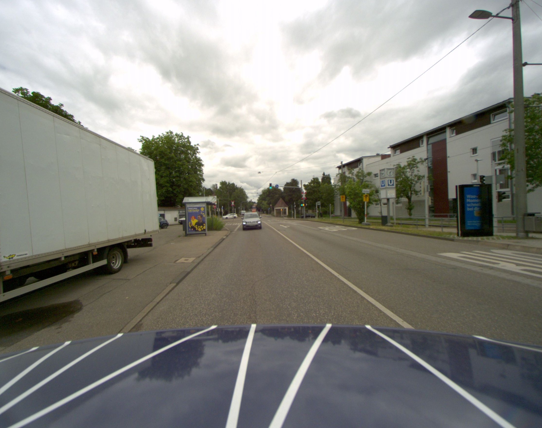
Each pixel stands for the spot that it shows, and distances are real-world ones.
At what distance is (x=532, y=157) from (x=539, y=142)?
43.1 inches

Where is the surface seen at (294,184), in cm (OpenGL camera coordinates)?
(729, 967, -7292)

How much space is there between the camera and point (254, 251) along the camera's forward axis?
9.71 metres

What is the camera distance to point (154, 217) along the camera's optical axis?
24.3 feet

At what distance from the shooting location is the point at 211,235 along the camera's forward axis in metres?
15.9

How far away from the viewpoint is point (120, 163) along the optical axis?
18.5 feet

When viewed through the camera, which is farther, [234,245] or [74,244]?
[234,245]

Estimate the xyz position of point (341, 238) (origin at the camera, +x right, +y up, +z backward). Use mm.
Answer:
(4306, -1530, -14285)

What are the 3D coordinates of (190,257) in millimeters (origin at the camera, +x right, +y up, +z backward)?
(-3125, -1663, -8255)

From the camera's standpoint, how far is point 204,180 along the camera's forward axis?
4660 centimetres

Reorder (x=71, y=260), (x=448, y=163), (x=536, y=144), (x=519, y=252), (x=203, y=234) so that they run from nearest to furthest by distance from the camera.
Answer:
(x=71, y=260) → (x=519, y=252) → (x=203, y=234) → (x=536, y=144) → (x=448, y=163)

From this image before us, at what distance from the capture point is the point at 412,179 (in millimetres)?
28681

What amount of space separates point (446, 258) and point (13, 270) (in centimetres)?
1090

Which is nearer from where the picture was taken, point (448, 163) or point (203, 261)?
point (203, 261)

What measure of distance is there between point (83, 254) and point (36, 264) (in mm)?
973

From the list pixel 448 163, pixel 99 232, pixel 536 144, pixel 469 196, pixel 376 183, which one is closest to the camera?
pixel 99 232

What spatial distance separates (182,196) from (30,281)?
3609cm

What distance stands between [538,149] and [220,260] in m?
24.9

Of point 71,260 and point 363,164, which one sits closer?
point 71,260

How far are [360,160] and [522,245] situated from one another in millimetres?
36201

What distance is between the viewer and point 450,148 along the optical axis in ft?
88.5

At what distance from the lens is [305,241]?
42.6ft

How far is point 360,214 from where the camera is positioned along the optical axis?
69.4ft
